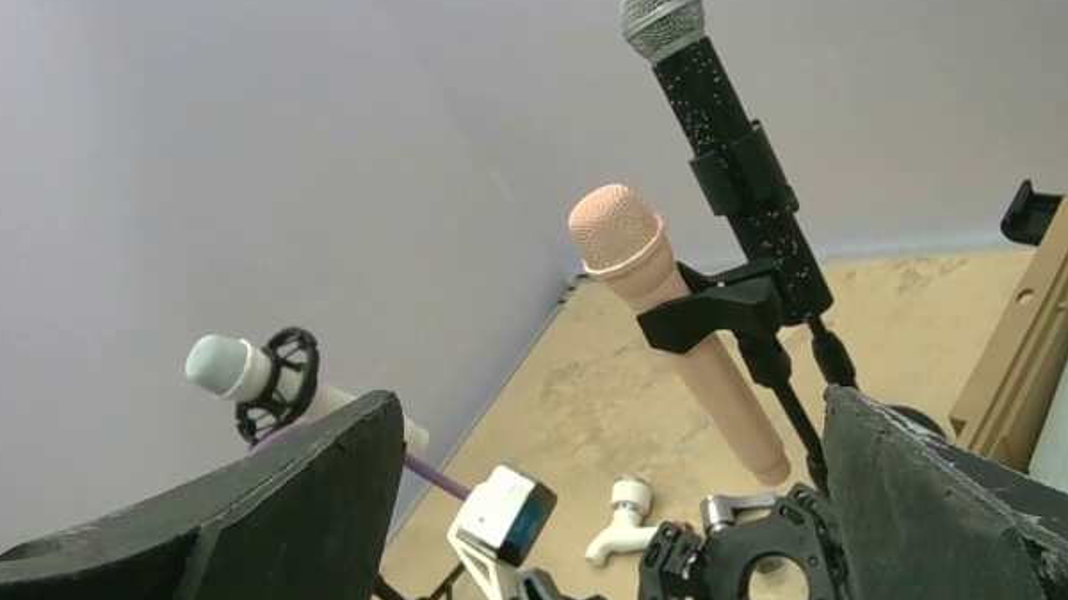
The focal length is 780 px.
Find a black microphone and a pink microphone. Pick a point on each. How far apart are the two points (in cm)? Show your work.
Black microphone: at (739, 171), depth ≈ 45.8 cm
Pink microphone: at (618, 234), depth ≈ 40.3 cm
Difference in the image plane ≈ 8.3 cm
Depth difference = 45.8 - 40.3 = 5.5 cm
Straight-line distance = sqrt(difference in the image plane^2 + depth difference^2) = sqrt(8.3^2 + 5.5^2) = 10.0 cm
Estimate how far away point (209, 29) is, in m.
0.86
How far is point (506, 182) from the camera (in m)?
1.15
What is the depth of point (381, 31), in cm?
101.6
